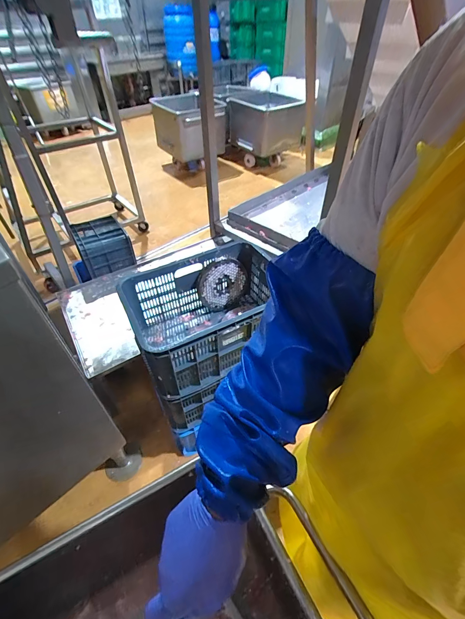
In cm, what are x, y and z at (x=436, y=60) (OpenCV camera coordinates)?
(12.7, -15.6, 18.6)

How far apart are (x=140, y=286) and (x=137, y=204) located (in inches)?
65.43

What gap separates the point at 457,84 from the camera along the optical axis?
0.579 feet

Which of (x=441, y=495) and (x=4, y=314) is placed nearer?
(x=441, y=495)

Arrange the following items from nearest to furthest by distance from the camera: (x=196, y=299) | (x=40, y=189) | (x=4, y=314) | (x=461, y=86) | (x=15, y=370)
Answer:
(x=461, y=86) < (x=4, y=314) < (x=15, y=370) < (x=196, y=299) < (x=40, y=189)

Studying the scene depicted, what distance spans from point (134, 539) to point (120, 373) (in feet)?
2.567

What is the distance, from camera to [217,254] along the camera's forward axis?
1.101m

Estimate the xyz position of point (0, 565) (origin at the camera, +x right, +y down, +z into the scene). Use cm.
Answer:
(-73.3, 81.0, 94.3)

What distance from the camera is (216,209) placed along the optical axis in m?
1.806

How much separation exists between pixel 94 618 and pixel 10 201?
230.8cm

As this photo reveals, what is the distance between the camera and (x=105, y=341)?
133.1 cm

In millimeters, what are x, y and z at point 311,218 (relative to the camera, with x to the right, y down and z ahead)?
(495, -568, 1872)

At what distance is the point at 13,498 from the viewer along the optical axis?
33.56 inches

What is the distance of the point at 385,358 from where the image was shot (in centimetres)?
24.0

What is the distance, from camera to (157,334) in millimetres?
1131

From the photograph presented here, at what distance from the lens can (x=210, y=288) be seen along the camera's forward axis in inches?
44.95

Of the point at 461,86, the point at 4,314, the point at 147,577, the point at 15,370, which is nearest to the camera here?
the point at 461,86

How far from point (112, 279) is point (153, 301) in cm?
66.8

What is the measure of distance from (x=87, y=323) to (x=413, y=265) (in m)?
1.468

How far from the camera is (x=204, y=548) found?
275 millimetres

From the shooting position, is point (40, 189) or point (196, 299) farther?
point (40, 189)

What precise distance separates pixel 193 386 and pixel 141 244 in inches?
70.94
